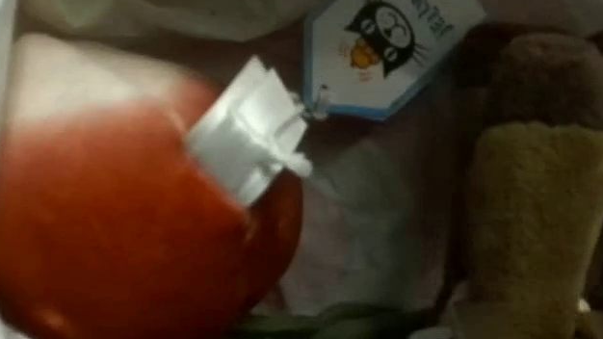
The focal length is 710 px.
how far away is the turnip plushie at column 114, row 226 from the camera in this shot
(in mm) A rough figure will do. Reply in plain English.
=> Depth: 141 mm.
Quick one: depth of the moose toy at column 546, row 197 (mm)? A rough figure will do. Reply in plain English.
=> The depth is 126 mm.
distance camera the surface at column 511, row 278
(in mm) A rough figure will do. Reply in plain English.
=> The surface at column 511, row 278 sits about 127 mm away.
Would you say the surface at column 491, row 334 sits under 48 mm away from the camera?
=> no
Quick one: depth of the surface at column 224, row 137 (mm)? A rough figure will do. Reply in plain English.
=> About 140 mm from the camera.
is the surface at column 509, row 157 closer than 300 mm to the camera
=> yes
